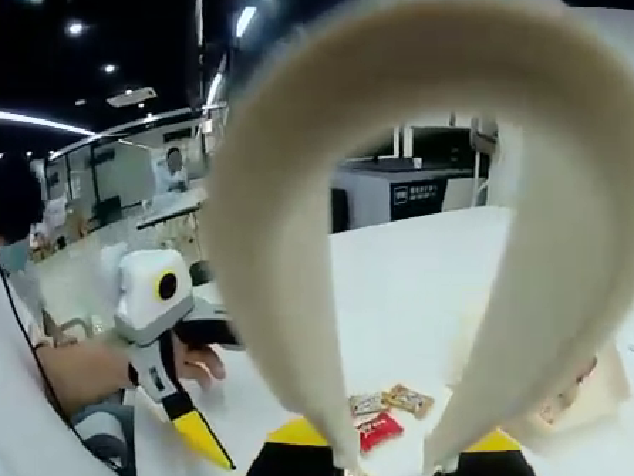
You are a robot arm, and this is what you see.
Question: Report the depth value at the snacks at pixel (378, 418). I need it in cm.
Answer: 23.1 centimeters.

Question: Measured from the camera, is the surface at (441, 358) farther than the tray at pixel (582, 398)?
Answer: Yes.

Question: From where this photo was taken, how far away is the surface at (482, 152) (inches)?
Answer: 92.3 inches.

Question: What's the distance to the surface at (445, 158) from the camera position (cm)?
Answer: 268.7 centimeters.

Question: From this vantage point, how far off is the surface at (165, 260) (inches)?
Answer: 9.5 inches.

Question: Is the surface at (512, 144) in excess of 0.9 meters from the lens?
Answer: Yes.

